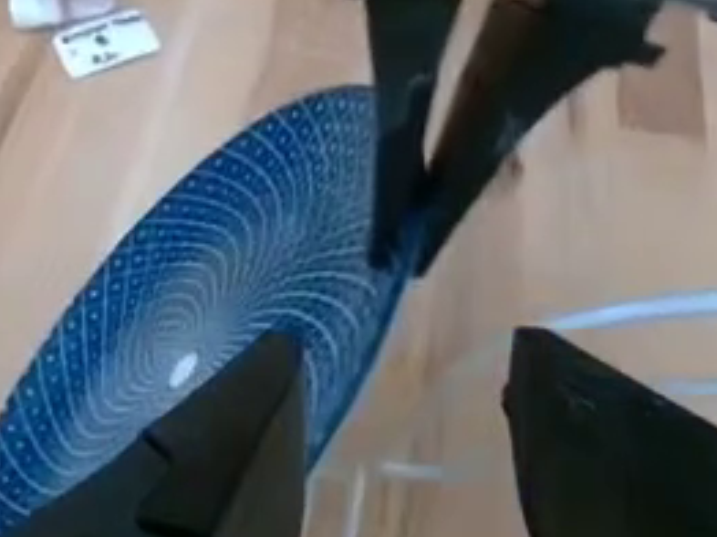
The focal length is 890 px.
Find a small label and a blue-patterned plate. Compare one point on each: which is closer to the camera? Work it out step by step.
Small label: at (113, 39), depth ≈ 46.3 cm
Blue-patterned plate: at (233, 264), depth ≈ 27.8 cm
Depths: 27.8 < 46.3
Answer: blue-patterned plate
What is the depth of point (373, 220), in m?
0.219
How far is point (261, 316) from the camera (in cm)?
25.4
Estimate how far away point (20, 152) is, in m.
0.424
